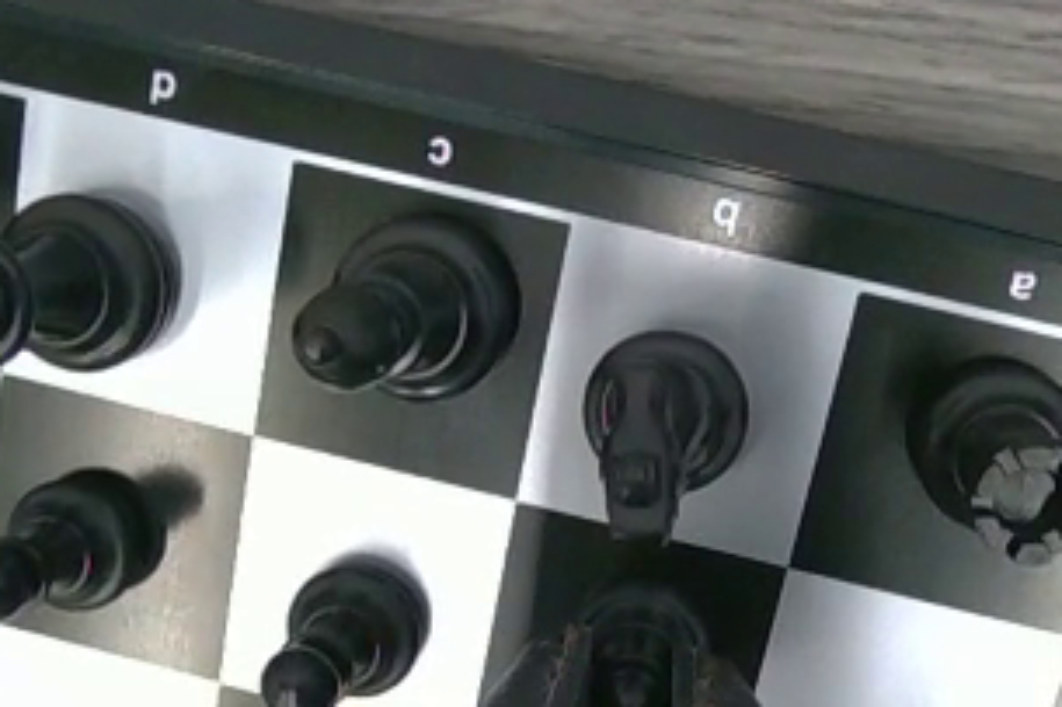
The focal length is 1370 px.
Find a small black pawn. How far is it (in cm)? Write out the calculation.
Position in the image: (360, 614)
Endpoints: (291, 624), (407, 673)
Size in pixels = √((407 - 291)² + (673 - 624)²) = 126 px
Real size ≈ 1.4 cm
Depth = focal length · real size / size in pixels = 1370 · 1.4 / 126 = 15.2 cm
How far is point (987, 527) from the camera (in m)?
0.121
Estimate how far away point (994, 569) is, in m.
0.149
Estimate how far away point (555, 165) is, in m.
0.144
